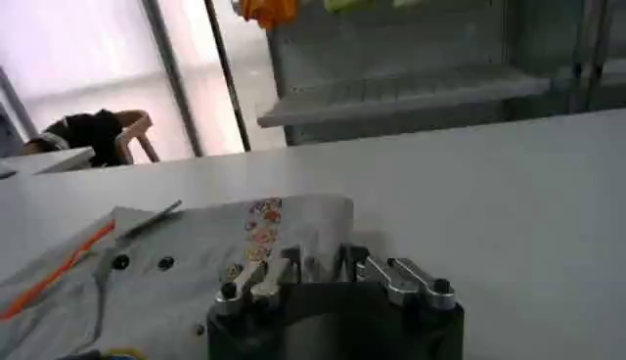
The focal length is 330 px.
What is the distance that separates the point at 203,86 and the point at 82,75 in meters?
0.825

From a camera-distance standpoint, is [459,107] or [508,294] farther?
[459,107]

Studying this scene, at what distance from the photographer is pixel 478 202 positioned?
1.053 feet

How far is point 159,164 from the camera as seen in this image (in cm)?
63.3

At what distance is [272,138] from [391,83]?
2.554 ft

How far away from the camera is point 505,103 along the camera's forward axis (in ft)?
4.092

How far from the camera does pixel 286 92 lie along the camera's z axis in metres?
1.445

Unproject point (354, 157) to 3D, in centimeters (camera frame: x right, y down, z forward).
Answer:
(5.7, -4.4, 48.7)

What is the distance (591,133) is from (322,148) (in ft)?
1.220

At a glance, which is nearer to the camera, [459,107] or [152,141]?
[459,107]

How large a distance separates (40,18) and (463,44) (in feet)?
7.397

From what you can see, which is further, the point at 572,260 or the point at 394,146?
the point at 394,146

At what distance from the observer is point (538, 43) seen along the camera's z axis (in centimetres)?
100.6

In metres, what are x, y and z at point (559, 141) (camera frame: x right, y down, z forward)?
(0.311, -0.057, 0.409)

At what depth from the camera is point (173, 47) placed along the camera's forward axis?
1725 millimetres

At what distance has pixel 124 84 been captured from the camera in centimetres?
190.7

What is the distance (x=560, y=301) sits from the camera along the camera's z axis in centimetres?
20.3

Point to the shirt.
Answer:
(186, 269)
